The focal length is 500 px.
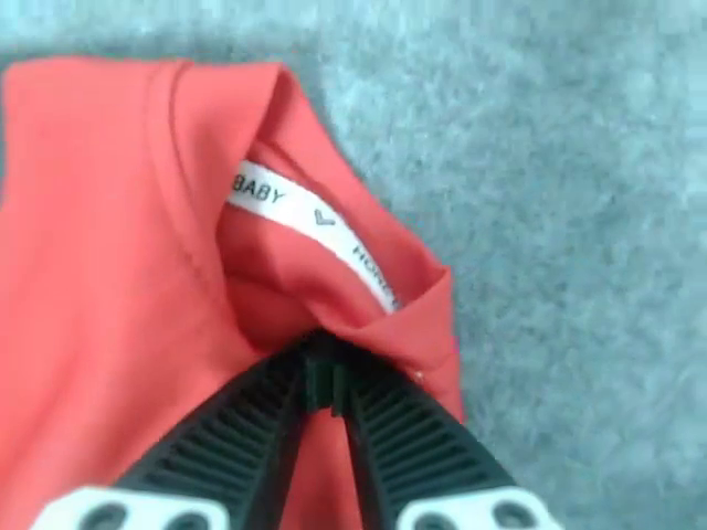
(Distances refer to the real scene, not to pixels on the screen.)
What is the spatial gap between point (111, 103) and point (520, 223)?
9.6 cm

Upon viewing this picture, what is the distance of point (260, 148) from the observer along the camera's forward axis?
10.9 centimetres

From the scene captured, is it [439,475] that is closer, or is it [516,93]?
[439,475]

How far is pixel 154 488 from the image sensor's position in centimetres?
7.8

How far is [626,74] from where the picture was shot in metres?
0.12

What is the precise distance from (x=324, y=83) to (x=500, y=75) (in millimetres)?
42

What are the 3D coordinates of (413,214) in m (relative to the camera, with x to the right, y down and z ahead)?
(0.012, -0.012, 0.121)

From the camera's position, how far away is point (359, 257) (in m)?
0.11

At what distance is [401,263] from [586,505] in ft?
0.27

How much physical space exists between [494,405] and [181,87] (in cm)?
10.4

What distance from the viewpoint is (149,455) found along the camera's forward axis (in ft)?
0.28

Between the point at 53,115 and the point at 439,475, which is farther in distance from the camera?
the point at 53,115

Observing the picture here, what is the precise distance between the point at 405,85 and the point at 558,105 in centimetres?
3.7

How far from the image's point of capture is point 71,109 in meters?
0.10

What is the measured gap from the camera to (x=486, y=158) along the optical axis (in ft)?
0.40

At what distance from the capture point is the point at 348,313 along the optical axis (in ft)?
0.38

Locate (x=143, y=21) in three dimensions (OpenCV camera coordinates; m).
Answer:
(-0.050, -0.055, 0.112)

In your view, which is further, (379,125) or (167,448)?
(379,125)

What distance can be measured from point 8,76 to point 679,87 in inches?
6.11

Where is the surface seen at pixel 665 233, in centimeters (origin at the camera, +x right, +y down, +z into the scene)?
(7.5, -0.8, 12.5)

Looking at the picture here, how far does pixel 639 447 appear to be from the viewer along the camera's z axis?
13.1 centimetres
